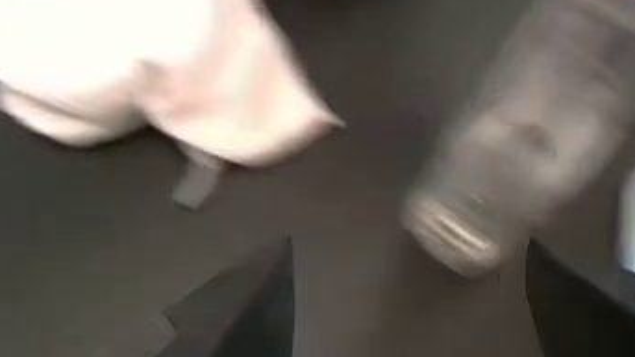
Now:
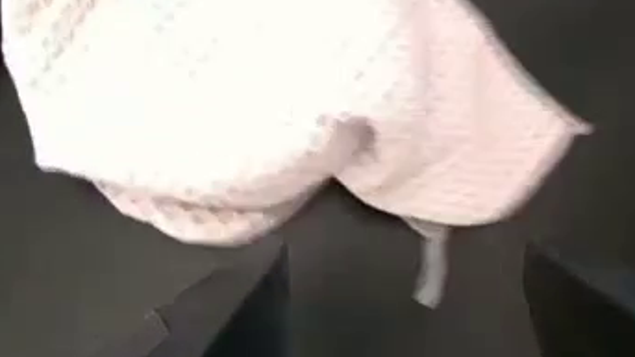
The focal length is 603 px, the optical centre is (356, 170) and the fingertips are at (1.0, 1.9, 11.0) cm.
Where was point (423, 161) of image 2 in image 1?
[204, 107]
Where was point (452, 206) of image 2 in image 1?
[221, 143]
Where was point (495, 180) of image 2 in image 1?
[256, 133]
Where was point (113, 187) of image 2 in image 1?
[4, 86]
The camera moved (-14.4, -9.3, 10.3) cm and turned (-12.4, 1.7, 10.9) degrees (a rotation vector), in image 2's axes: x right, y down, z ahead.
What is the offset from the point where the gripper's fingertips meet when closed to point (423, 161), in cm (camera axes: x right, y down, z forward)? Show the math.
Match in image 1: (204, 107)
Lens distortion: small
Without the rotation = (204, 107) rotated by (12.4, -1.7, -10.9) degrees = (155, 4)
Shift in x = 155 − 423 = -268 px
Pixels from centre = 155 − 356 = -201 px
Depth = (focal length × move right − pixels from centre × move ahead) ÷ shift = (603 × (-14.4) − (-201) × 10.3) ÷ (-268) = (-8683.2 − (-2070.3)) ÷ (-268) = -6612.9 ÷ (-268) = 24.7 cm
Right of the camera = (x − centre x) × depth ÷ focal length = (423 − 356) × 24.7 ÷ 603 = 2.7 cm
Down from the camera = (y − centre y) × depth ÷ focal length = (161 − 170) × 24.7 ÷ 603 = -0.4 cm
From the fingertips = (right, down, depth) − fingertips = (2.7, -0.4, 24.7) − (1.0, 1.9, 11.0) = (1.7, -2.3, 13.7) cm
Between the fingers? no
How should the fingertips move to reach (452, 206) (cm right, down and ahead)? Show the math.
Match in image 1: (221, 143)
Lens distortion: small
Without the rotation = (221, 143) rotated by (12.4, -1.7, -10.9) degrees = (182, 38)
Shift in x = 182 − 452 = -270 px
Pixels from centre = 182 − 356 = -174 px
Depth = (focal length × move right − pixels from centre × move ahead) ÷ shift = (603 × (-14.4) − (-174) × 10.3) ÷ (-270) = (-8683.2 − (-1792.2)) ÷ (-270) = -6891 ÷ (-270) = 25.5 cm
Right of the camera = (x − centre x) × depth ÷ focal length = (452 − 356) × 25.5 ÷ 603 = 4.1 cm
Down from the camera = (y − centre y) × depth ÷ focal length = (206 − 170) × 25.5 ÷ 603 = 1.5 cm
From the fingertips = (right, down, depth) − fingertips = (4.1, 1.5, 25.5) − (1.0, 1.9, 11.0) = (3.1, -0.4, 14.5) cm
Between the fingers? no
